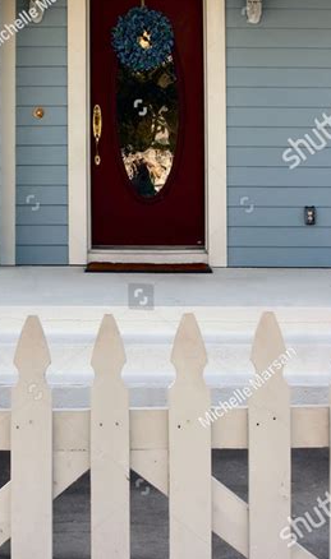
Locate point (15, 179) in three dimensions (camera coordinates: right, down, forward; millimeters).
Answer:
(-1125, -754, 8244)

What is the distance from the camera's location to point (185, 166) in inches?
333

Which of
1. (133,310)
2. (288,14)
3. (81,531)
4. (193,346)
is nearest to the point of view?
(193,346)

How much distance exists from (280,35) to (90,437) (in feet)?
21.0

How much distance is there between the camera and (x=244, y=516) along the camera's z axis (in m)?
2.33

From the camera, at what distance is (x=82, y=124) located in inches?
325

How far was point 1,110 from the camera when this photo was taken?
8.21 metres

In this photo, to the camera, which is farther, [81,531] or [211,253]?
[211,253]

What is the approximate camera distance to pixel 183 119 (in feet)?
27.7

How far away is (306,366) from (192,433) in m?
3.50

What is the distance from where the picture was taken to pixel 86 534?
492 centimetres

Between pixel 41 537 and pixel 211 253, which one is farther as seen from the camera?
pixel 211 253

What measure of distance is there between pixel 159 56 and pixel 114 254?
1535 millimetres

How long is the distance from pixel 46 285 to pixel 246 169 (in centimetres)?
207

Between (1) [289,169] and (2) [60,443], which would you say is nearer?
(2) [60,443]

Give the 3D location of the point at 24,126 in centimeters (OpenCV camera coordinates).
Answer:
(-106, -115, 826)

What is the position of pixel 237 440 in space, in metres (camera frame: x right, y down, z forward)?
(0.15, 0.35, 2.33)

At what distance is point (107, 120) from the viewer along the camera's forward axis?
27.6ft

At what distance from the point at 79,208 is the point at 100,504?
604 centimetres

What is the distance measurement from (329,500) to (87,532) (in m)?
2.82

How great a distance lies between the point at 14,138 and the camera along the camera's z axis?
823 centimetres

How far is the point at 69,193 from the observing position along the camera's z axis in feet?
27.1

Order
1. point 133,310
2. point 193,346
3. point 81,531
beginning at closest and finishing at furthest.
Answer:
point 193,346 < point 81,531 < point 133,310
